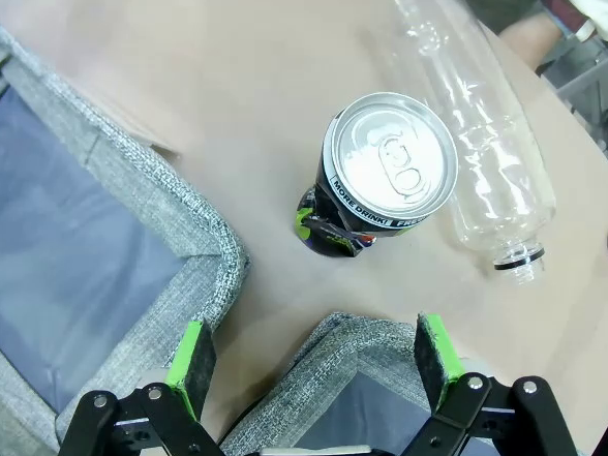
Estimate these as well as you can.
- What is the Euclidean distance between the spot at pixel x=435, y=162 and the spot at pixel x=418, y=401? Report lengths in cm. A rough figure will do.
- 19 cm
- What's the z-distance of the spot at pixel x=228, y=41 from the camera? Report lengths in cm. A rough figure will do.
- 27 cm
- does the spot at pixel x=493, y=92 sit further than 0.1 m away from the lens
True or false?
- true
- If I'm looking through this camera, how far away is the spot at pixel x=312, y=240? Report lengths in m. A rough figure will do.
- 0.25 m
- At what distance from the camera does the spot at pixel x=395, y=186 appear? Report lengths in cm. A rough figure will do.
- 14 cm
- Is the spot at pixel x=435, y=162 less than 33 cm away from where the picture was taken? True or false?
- true
